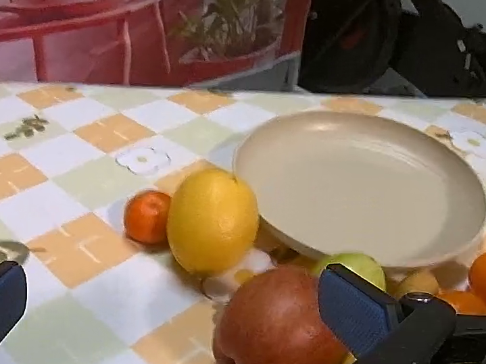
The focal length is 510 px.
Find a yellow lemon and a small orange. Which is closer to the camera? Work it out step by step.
Yellow lemon: pixel (211, 228), depth ≈ 28.4 cm
Small orange: pixel (147, 210), depth ≈ 32.0 cm
Comparison: 28.4 < 32.0
Answer: yellow lemon
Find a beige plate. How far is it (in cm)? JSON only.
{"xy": [339, 182], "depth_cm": 37.8}
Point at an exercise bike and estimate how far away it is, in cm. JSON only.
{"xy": [357, 33], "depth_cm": 133.9}
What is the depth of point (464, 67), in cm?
113.1
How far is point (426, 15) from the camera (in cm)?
116.2
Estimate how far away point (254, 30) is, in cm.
124.7
